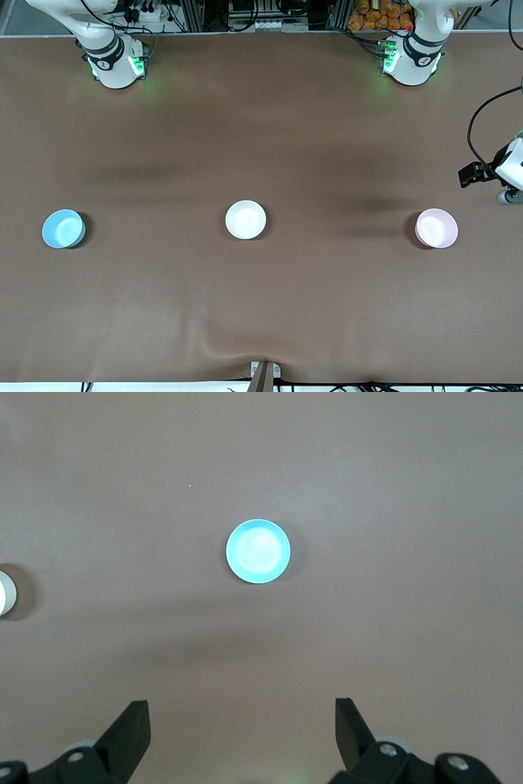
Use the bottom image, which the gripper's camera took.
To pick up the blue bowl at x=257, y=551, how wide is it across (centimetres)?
around 12.4cm

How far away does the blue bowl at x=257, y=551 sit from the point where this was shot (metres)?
around 0.623m

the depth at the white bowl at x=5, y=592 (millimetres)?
around 606mm

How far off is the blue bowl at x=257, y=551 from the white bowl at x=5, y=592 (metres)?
around 0.495m

